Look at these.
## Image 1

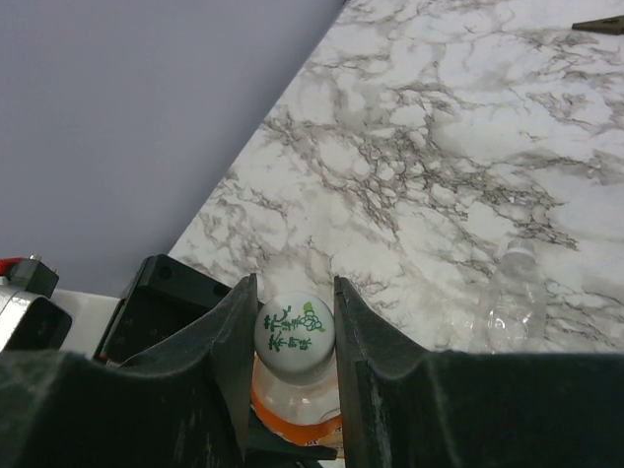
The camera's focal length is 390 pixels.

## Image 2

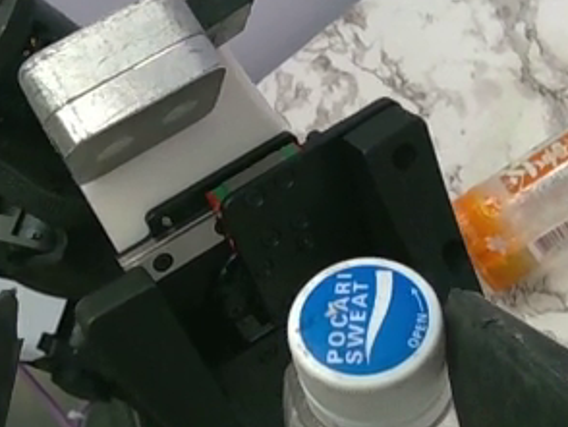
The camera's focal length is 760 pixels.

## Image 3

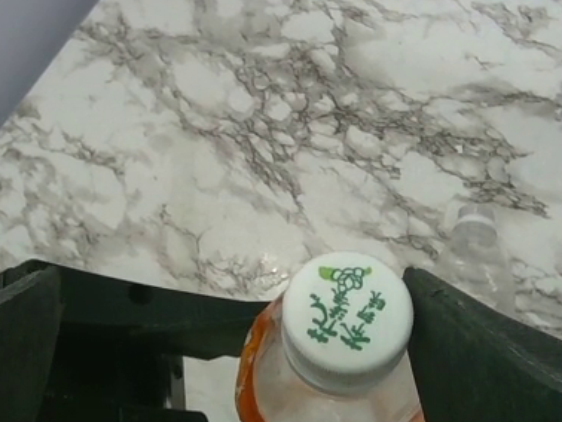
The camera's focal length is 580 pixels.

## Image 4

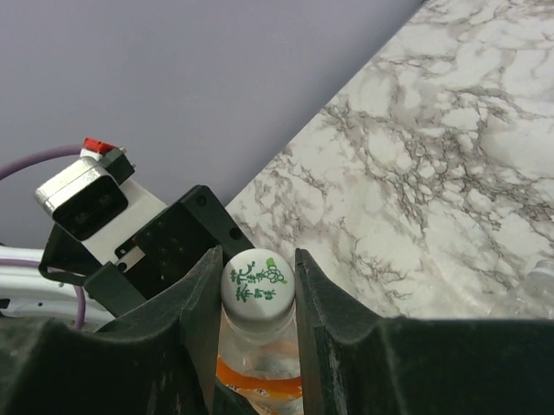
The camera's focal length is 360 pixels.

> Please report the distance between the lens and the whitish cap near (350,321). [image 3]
5.0 in
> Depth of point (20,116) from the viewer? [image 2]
9.5 in
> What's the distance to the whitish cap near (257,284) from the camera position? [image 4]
5.1 in
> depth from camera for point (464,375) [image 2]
5.2 in
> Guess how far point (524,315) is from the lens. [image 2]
19.6 in
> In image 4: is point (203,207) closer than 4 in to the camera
no
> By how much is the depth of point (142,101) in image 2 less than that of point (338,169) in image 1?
17.6 in
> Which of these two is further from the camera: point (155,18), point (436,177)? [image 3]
point (155,18)
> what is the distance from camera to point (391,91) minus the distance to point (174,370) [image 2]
18.6 in
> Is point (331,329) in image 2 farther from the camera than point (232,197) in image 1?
no
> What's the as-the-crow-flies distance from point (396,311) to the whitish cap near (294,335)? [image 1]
15.2 in
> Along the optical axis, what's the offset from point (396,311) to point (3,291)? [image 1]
-12.6 in
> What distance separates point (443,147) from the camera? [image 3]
20.4 in
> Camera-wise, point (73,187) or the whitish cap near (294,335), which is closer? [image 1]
the whitish cap near (294,335)
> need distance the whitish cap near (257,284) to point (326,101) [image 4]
28.6 in
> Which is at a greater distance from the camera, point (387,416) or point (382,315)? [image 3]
point (387,416)
